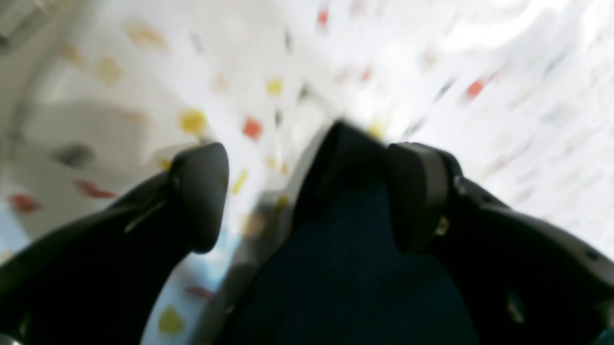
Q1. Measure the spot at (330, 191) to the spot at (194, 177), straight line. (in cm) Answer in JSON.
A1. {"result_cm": 5.7}

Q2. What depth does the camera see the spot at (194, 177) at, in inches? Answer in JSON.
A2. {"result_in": 3.2}

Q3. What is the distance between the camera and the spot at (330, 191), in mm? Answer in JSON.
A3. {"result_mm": 116}

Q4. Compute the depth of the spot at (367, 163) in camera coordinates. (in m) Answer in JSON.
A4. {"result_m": 0.118}

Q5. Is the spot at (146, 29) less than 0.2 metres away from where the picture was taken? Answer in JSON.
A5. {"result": true}

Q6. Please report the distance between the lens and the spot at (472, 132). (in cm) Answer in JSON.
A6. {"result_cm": 14.8}

